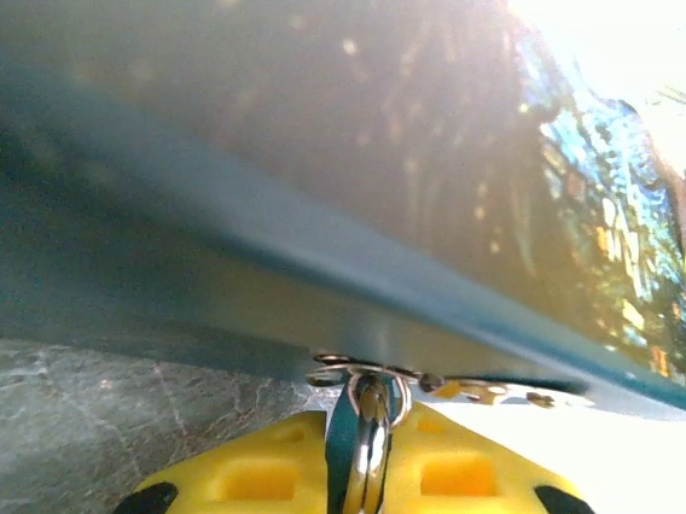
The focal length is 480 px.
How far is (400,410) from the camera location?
7.0 centimetres

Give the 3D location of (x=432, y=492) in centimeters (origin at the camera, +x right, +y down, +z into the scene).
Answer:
(1.4, 3.5, 7.1)

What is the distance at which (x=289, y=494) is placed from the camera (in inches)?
2.77

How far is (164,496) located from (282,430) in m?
0.023

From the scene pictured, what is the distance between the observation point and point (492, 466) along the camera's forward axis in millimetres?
68

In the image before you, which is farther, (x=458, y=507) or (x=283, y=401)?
(x=283, y=401)

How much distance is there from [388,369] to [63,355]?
53mm

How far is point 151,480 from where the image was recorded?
6.5 cm

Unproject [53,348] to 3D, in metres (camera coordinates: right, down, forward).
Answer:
(-0.047, 0.015, 0.077)

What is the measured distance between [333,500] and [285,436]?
0.014 meters

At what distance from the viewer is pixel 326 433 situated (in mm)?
76

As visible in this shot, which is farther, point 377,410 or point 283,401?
point 283,401

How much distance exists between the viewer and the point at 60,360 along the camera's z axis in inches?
3.05

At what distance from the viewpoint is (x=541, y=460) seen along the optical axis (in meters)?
0.192

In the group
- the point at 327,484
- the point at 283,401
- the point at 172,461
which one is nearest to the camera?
the point at 327,484

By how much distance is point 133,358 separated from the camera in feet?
0.279

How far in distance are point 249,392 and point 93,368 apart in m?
0.032

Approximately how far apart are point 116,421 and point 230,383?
2.3 cm

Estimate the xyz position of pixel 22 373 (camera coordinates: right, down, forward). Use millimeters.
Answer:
(-50, 18, 73)

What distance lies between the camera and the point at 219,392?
0.316 ft

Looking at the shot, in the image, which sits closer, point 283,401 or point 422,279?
point 422,279

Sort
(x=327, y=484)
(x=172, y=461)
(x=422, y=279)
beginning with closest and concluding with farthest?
(x=422, y=279) → (x=327, y=484) → (x=172, y=461)
